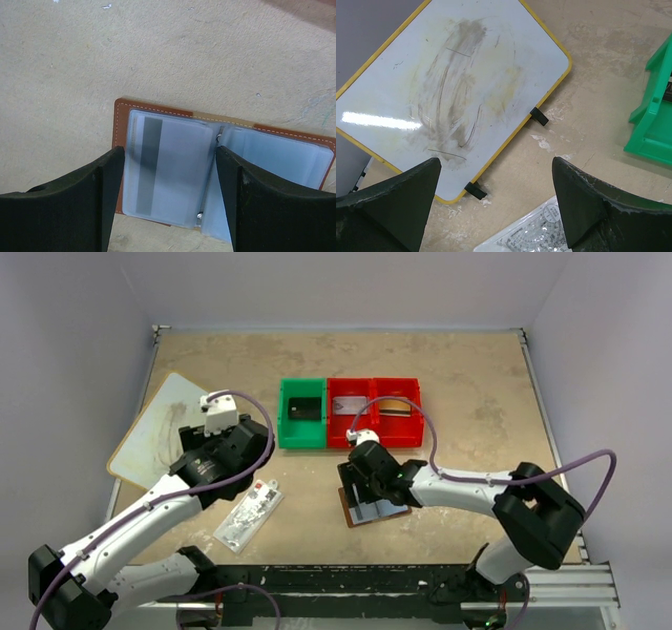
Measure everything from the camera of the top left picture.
What's the range from the camera to the credit card at (162, 181) (centimeters)? Roughly is fine. Answer in a sentence.
=> I'd say 16 cm.
